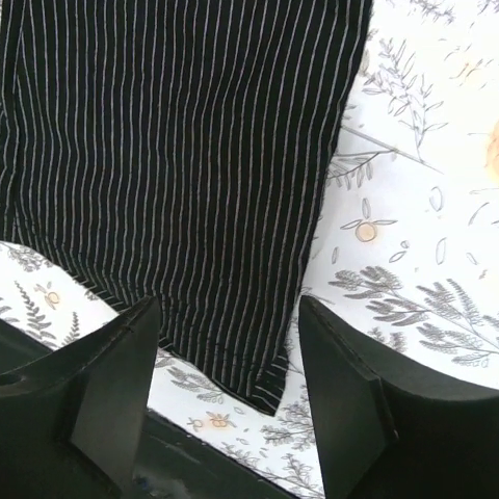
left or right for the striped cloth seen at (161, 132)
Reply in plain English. Left, judging by the image.
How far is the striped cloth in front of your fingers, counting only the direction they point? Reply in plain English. Around 8.8cm forward.
